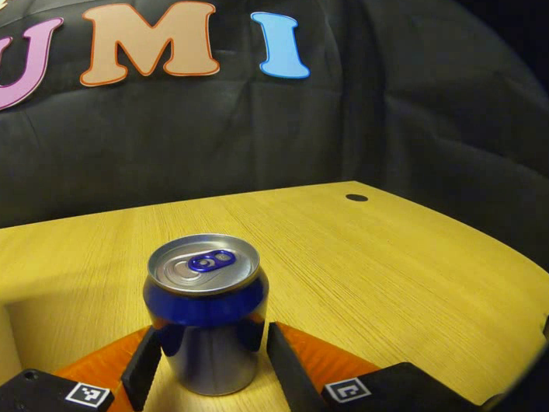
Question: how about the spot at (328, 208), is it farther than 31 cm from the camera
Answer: yes

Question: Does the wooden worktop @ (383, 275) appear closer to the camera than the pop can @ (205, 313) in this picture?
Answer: no

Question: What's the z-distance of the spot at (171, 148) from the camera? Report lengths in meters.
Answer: The spot at (171, 148) sits about 0.508 m away.

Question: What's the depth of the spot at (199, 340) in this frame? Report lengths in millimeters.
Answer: Estimated at 91 mm.

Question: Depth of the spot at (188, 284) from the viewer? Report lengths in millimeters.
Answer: About 92 mm from the camera.

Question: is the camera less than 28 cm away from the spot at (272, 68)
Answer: no

